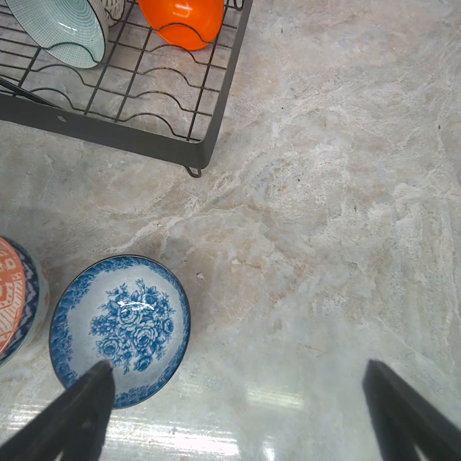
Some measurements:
To come in line with the gripper, the plain orange bowl located at (x=193, y=6) has to travel across the image to the right.
Measured along the camera's axes, the move that sends the plain orange bowl located at (x=193, y=6) to where the blue-white floral bowl located at (x=122, y=312) is comes to 61 millimetres to the left, 350 millimetres down and 69 millimetres back.
direction to move the plain orange bowl located at (x=193, y=6) to reach the green patterned bowl located at (x=61, y=15), left or right: left
To get the green patterned bowl located at (x=61, y=15) to the position of the rack located at (x=145, y=104), move it in camera terms 98 millimetres to the right, 96 millimetres down and 21 millimetres forward.
